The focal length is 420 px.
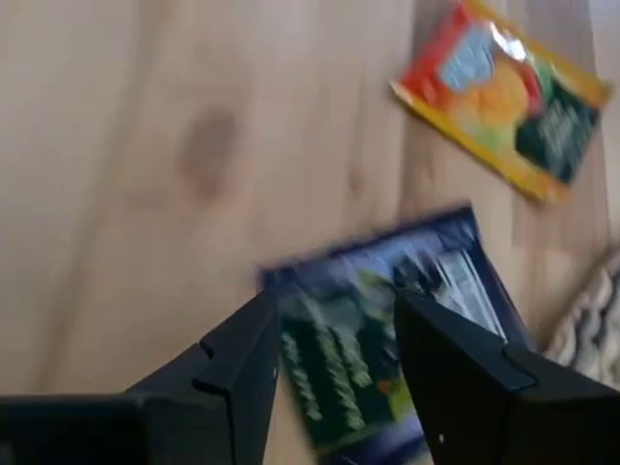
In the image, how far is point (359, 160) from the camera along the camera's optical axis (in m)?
0.146

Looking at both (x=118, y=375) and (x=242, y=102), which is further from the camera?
(x=242, y=102)

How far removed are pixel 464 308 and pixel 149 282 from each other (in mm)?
96

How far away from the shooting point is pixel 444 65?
6.42 inches

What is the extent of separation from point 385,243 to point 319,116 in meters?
0.050

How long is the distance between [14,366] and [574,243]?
0.184 meters

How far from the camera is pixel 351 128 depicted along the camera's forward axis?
149 mm

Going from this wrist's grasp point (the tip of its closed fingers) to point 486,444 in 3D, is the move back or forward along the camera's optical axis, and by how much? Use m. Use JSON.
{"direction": "back", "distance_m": 0.044}

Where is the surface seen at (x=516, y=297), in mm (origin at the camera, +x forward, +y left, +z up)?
(144, -70, -22)

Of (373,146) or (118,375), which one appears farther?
(373,146)

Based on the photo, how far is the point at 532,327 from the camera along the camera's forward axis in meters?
0.142

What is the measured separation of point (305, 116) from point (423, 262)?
0.064 meters

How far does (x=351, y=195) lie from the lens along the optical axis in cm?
14.1

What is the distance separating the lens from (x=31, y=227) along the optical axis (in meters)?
0.116

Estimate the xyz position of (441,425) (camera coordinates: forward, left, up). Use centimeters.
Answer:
(8.0, -2.5, -3.7)

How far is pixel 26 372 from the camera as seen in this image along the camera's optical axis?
0.106m

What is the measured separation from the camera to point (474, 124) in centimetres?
15.9

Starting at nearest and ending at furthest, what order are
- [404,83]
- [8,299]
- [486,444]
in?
[486,444] < [8,299] < [404,83]

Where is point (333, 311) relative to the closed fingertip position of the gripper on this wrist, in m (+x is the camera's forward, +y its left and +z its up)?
(0.016, 0.002, -0.005)

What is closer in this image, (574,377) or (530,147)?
(574,377)

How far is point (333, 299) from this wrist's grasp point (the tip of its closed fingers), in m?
0.018

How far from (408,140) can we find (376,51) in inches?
1.53

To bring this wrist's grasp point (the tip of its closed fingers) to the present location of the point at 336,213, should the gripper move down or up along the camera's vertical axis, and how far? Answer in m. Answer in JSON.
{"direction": "up", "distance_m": 0.025}

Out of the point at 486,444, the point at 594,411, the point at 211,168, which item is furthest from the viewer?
the point at 211,168

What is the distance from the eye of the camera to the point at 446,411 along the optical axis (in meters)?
0.078

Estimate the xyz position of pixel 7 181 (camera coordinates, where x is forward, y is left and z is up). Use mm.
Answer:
(118, 87, 15)

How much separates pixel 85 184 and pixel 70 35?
0.176 feet
